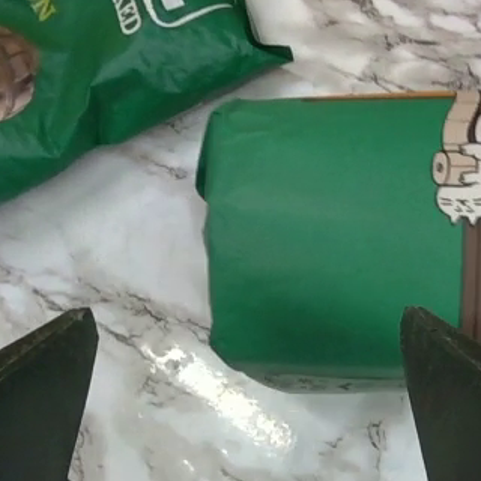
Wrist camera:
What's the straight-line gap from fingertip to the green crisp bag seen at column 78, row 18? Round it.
roughly 0.24 m

